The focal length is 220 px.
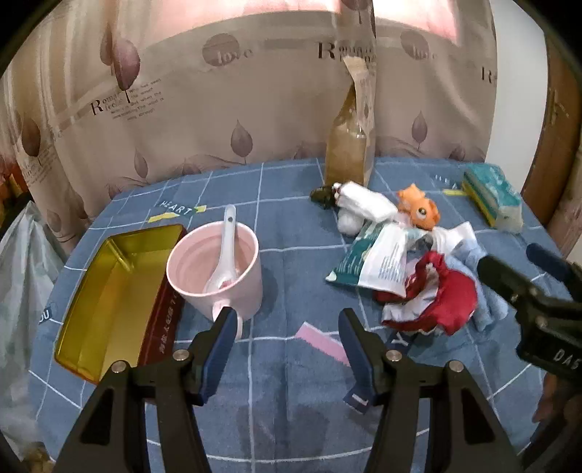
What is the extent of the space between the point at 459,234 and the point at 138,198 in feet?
2.222

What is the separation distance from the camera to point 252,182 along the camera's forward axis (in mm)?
441

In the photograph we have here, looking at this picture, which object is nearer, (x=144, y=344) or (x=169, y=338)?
(x=144, y=344)

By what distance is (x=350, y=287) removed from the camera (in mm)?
253

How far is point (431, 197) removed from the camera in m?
0.365

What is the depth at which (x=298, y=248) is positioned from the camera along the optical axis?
0.304 metres

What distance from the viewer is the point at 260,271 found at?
0.713ft

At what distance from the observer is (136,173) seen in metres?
0.489

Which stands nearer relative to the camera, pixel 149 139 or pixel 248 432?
pixel 248 432

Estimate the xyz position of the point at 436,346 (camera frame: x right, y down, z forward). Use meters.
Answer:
(0.160, 0.103, 0.184)

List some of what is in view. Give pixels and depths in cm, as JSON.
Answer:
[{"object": "spoon", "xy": [224, 251], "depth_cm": 23.6}, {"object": "pink cup", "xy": [215, 269], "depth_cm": 25.3}, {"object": "gold tin", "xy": [109, 291], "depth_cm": 27.4}]

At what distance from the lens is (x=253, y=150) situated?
1.608 ft

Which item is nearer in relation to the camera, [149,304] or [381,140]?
[149,304]

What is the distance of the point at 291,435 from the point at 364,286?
166 millimetres

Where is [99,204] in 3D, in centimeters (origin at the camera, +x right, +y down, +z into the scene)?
(-58.9, -14.6, 50.6)

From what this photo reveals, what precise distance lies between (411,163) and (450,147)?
16.5cm

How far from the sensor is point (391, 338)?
0.202 m

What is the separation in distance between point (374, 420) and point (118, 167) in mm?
747
